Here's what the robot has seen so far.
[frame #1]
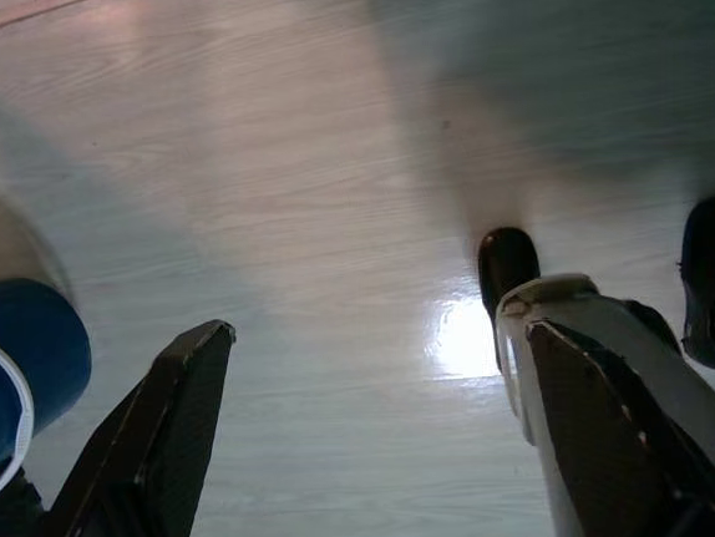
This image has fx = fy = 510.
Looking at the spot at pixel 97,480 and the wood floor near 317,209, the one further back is the wood floor near 317,209.
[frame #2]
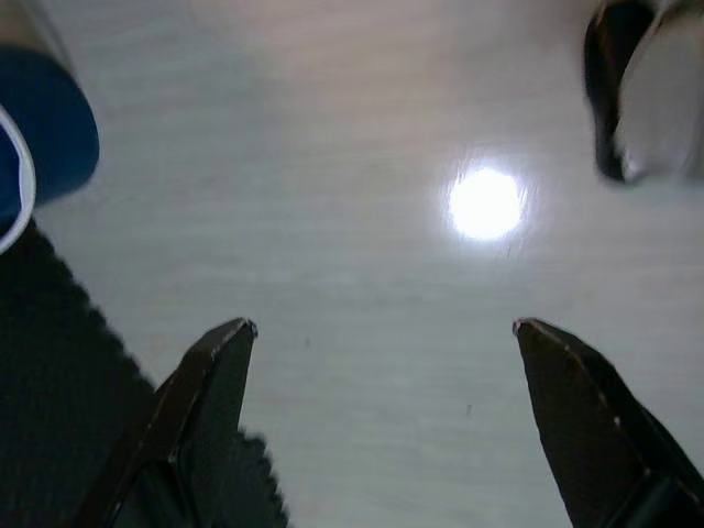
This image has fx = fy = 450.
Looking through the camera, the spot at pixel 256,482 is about 943 mm away.
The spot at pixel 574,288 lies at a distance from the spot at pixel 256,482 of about 745 mm.
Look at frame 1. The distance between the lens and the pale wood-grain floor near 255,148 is 604 mm.
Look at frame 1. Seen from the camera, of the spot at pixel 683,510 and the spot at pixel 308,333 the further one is the spot at pixel 308,333.
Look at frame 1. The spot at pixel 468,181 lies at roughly 574 mm from the camera.
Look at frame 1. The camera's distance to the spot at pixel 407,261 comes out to 614 mm.
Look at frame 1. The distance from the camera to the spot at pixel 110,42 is 601 mm.
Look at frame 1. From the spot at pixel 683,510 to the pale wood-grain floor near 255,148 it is 589 mm.
